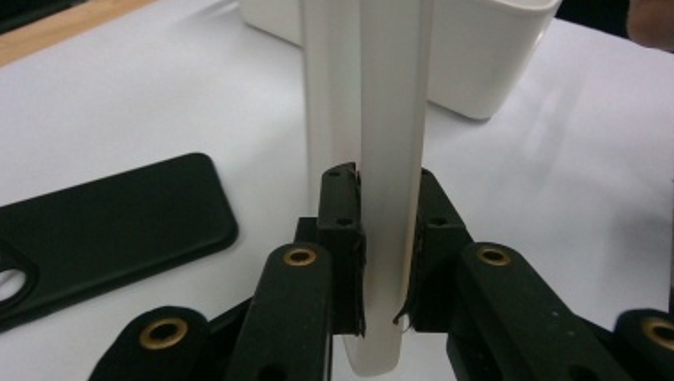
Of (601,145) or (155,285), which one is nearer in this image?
(155,285)

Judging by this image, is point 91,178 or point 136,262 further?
point 91,178

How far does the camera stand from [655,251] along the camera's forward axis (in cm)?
23.5

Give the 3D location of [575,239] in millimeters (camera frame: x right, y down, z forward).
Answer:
(147, 30, 237)

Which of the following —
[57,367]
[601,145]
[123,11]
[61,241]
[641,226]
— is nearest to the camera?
[57,367]

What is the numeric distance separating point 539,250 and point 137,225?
234 mm

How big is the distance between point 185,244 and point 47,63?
249 millimetres

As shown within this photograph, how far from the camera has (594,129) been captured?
30.8 cm

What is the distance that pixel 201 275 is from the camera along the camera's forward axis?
8.27 inches

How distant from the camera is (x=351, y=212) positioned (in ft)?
0.278

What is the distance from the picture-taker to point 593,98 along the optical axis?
0.336 meters

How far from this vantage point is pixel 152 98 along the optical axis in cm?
30.6

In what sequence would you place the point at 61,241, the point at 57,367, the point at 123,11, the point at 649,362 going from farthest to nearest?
the point at 123,11
the point at 61,241
the point at 57,367
the point at 649,362

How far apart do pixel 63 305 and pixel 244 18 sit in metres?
0.295

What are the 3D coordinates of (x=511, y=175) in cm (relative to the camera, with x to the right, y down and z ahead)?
(12.2, -1.1, 27.0)

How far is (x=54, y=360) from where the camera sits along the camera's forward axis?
17.9cm

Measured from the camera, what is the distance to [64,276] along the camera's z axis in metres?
0.194

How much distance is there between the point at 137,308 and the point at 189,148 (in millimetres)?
117

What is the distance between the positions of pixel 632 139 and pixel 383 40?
33.2cm

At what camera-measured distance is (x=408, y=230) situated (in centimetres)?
7.8

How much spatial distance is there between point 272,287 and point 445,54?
0.832ft

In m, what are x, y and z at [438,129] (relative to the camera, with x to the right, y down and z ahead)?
(0.078, -0.048, 0.298)

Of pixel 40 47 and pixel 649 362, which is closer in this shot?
pixel 649 362
